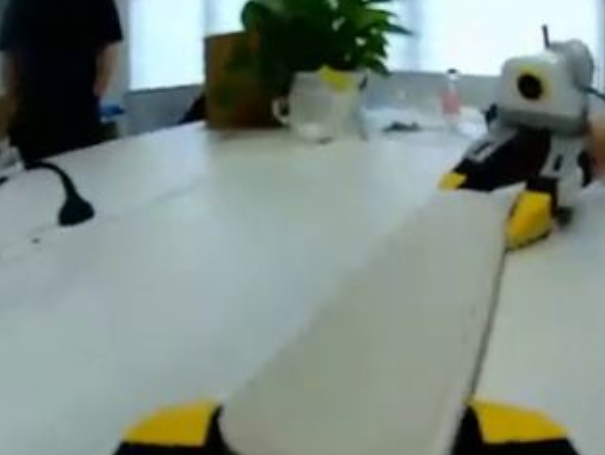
What distance is the plug near (72, 213) from the camera at?
=> about 0.322 metres
Roughly how far is the potted plant near (320, 62) from the spot at (313, 18) in the actual scene?
=> about 0.103 metres
Give the depth of the white table near (8, 332) relative to the camera.
=> about 0.169 metres
How far is the long beige cutlery case near (384, 351) from where the picture was taken?
=> about 0.119 metres
Not the pixel distance, the real one: how far is the plug near (72, 213) from the long beige cutlery case near (384, 351)?
=> about 0.313 metres
Can you tell how far the potted plant near (320, 62) is from the camera?
=> about 0.846 metres
